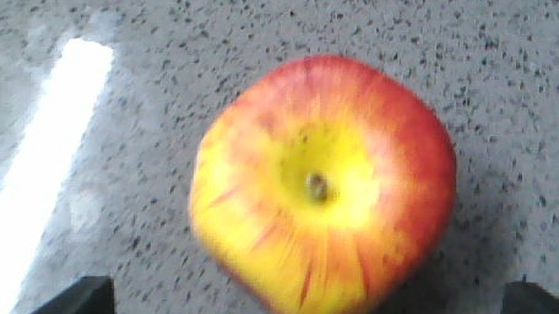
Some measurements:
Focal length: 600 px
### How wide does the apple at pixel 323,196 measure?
69 mm

